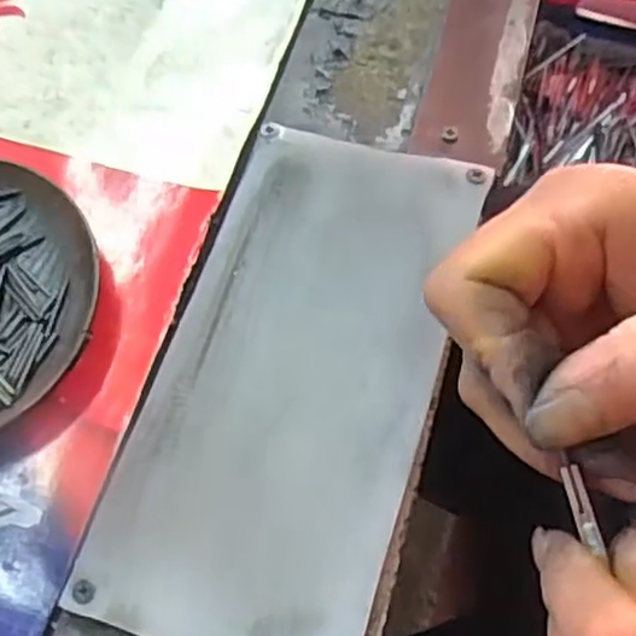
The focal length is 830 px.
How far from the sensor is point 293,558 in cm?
26.4

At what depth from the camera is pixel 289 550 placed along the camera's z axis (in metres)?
0.27

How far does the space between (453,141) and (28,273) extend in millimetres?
173

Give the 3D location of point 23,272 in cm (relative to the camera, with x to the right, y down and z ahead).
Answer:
(-10.9, -1.7, 30.8)

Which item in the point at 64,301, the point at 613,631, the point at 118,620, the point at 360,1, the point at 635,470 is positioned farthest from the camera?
the point at 360,1

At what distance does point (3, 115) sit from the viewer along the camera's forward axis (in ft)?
1.14

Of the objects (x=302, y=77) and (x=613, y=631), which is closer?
(x=613, y=631)

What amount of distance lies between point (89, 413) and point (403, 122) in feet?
0.56

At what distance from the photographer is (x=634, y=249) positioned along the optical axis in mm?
206

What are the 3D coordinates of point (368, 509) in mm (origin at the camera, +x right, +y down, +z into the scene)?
(16, 63, 271)

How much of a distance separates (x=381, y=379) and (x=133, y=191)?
0.13 meters

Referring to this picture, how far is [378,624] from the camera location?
264 mm

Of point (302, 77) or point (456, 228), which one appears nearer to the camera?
point (456, 228)

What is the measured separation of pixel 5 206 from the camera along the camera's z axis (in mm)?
319

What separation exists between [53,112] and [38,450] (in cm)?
14.6

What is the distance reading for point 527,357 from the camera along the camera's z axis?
0.20m

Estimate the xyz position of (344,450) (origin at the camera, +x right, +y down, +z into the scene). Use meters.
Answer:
(0.009, 0.045, 0.278)

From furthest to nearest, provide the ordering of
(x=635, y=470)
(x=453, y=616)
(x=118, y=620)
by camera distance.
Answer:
(x=453, y=616) → (x=118, y=620) → (x=635, y=470)

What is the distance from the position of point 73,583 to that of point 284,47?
0.760ft

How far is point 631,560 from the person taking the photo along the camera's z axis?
202 millimetres

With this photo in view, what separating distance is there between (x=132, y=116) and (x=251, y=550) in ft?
0.61

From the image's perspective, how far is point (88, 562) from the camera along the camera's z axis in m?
0.27
